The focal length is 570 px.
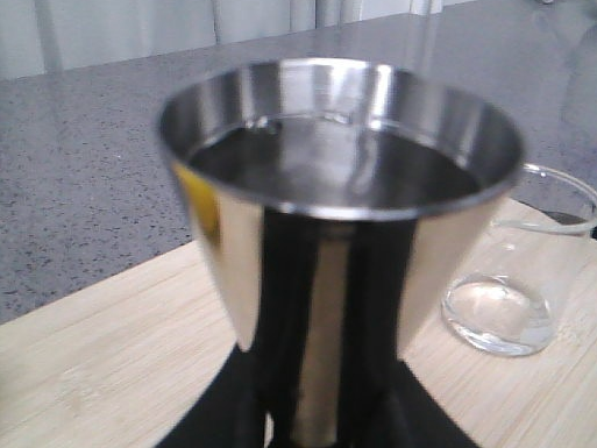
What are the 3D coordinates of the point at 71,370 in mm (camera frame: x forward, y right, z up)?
(205, -79, -51)

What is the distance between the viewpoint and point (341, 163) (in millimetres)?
97

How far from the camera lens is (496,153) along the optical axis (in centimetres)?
8.7

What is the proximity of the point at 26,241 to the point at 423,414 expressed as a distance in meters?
0.270

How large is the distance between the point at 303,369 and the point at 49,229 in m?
0.269

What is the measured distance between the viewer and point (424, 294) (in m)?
0.071

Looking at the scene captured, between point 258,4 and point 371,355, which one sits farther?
point 258,4

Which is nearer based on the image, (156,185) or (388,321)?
(388,321)

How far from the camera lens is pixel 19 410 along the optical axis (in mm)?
189

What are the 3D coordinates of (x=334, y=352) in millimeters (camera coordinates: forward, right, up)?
(74, 5, -17)

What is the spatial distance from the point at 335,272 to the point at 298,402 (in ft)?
0.095

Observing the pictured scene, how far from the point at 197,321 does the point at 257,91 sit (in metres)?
0.149

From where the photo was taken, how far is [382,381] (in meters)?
0.084

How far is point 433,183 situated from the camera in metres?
0.092

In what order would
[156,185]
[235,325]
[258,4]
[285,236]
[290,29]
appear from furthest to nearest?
[290,29] > [258,4] > [156,185] > [235,325] > [285,236]

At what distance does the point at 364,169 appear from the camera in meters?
0.096

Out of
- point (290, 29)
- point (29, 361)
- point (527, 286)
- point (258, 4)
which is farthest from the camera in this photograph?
point (290, 29)

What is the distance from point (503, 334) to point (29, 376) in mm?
177

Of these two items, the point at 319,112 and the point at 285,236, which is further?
the point at 319,112

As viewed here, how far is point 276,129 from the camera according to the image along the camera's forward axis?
9.9cm

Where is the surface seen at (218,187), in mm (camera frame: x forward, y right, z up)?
(61, -8, 4)

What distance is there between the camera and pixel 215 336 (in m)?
0.222

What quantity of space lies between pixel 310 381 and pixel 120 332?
0.522ft
